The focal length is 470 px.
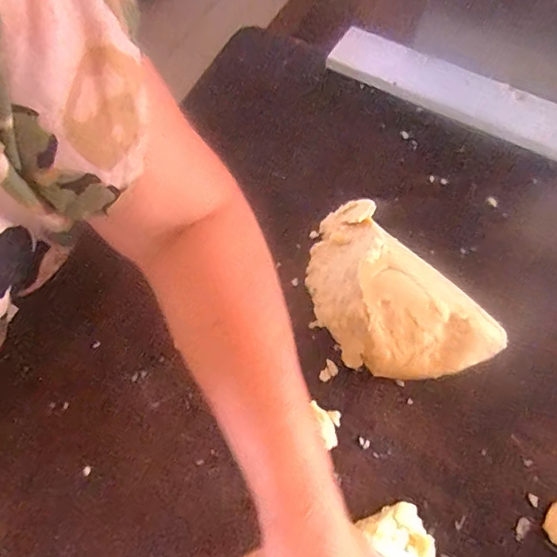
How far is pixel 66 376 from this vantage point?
50.3 cm

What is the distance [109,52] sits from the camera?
222 mm

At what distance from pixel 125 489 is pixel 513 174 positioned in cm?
63.5

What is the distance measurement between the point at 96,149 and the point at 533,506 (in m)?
0.525

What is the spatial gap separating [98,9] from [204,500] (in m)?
0.433

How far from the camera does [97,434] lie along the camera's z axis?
494 millimetres

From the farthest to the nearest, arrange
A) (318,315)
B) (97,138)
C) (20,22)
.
(318,315)
(97,138)
(20,22)

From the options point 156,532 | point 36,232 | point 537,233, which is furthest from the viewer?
point 537,233

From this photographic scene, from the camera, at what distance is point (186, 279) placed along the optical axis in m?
0.315

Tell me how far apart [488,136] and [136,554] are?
0.686 metres

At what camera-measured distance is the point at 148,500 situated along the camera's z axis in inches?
18.74

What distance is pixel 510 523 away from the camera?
0.474 metres

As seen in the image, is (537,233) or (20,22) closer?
(20,22)

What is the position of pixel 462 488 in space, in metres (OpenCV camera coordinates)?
(0.189, 0.215, 0.481)

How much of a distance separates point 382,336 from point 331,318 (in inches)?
2.54

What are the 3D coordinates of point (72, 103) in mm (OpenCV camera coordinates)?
(-100, -85, 228)

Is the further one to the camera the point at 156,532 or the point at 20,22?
the point at 156,532

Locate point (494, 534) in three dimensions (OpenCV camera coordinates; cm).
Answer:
(21.6, 25.6, 46.9)

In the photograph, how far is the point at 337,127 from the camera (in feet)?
2.400

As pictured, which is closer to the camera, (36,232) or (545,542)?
(36,232)

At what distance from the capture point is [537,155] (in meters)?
0.681

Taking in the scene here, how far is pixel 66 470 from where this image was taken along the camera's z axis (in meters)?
0.480

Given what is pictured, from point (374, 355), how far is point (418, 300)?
75mm
